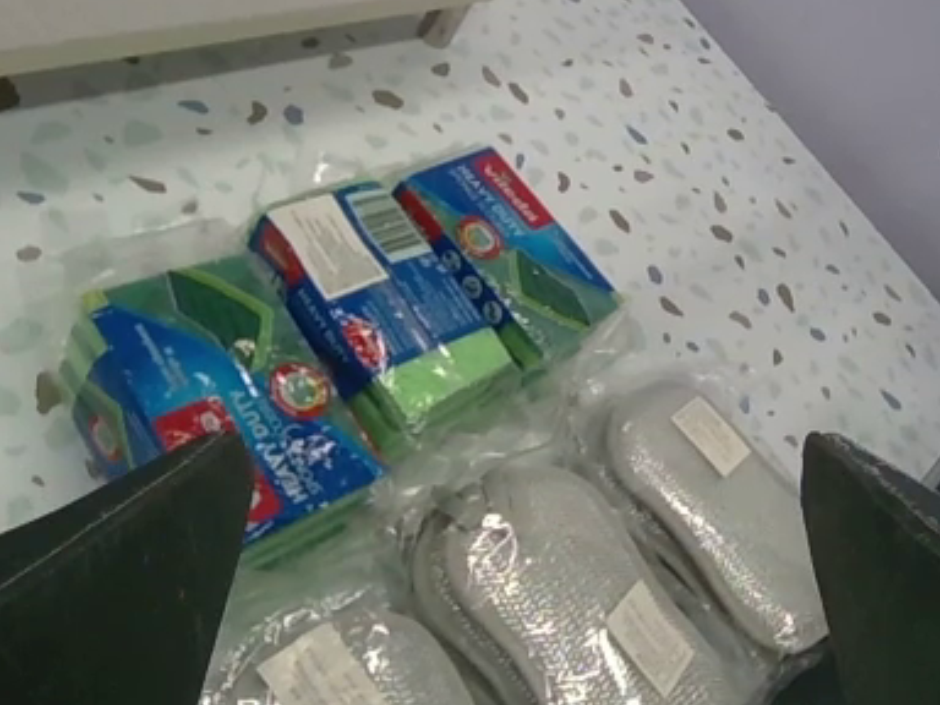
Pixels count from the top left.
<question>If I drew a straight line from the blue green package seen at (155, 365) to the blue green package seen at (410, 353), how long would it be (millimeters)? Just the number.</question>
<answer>104</answer>
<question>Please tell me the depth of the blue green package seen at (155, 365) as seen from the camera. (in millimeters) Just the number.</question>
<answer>351</answer>
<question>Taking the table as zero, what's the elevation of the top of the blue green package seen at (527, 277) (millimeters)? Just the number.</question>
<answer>66</answer>
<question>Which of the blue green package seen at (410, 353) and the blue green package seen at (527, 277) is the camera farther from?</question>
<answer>blue green package seen at (527, 277)</answer>
